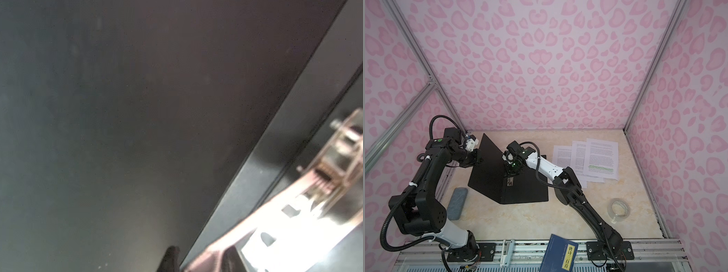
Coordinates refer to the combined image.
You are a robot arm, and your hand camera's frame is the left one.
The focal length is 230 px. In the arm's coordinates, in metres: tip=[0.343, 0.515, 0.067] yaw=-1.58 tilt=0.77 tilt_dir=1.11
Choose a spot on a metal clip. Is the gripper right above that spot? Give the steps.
Metal clip: at (318, 203)
Where the gripper would land: (197, 258)
Gap right in the image ≈ 0.033 m
Gap up in the image ≈ 0.015 m
Image right, in the arm's axes = (cos(yaw), sin(yaw)) = (cos(-1.58), sin(-1.58)) = (-0.009, -1.000)
Image up, in the arm's axes = (-sin(yaw), cos(yaw)) = (1.000, -0.009)
Move = gap right * image right + gap up * image up = 0.033 * (-0.009, -1.000) + 0.015 * (1.000, -0.009) = (0.015, -0.033) m
Target = tip + move = (0.343, 0.515) + (0.015, -0.033) = (0.358, 0.482) m
Length of the move = sqrt(0.015^2 + (-0.033)^2) = 0.036 m
Lined up (within 0.02 m)? 0.036 >= 0.02, so no
